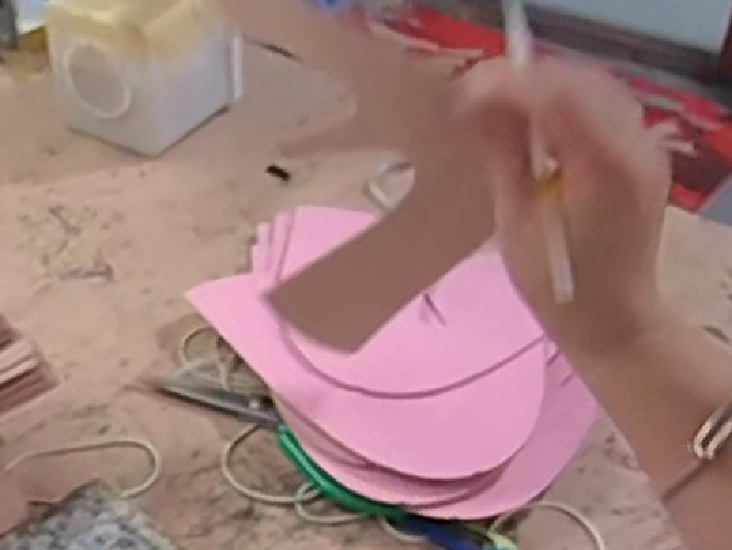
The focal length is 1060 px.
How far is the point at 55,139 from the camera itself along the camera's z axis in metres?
0.837

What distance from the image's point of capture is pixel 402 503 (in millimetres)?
547

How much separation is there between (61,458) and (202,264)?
19.3 cm

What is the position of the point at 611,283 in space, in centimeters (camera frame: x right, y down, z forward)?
(9.2, 0.3, 40.5)

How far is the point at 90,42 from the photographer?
78.2 centimetres

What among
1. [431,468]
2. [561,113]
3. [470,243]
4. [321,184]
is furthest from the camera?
[321,184]

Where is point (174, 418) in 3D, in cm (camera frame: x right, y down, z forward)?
(-11.1, 8.3, 60.7)

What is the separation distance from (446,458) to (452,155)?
0.195 metres

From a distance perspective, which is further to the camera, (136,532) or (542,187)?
(136,532)

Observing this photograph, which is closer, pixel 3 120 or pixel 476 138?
pixel 476 138

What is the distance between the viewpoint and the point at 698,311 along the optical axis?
2.427ft

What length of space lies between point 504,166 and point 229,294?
0.938ft

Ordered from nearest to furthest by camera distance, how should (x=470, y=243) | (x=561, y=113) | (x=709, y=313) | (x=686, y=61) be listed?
(x=561, y=113) < (x=470, y=243) < (x=709, y=313) < (x=686, y=61)

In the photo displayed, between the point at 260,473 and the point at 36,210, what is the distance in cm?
29.8

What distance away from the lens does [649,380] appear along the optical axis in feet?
1.362

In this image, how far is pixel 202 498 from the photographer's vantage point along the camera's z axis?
22.14 inches

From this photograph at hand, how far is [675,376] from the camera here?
0.416 meters

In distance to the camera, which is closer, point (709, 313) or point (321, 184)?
point (709, 313)

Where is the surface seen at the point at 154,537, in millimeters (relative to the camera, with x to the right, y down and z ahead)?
(-104, 129, 517)

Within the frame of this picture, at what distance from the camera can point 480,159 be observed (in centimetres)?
41.7

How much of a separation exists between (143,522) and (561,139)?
28.2 cm

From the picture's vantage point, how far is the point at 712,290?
75.8cm

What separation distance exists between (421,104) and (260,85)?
49.8cm
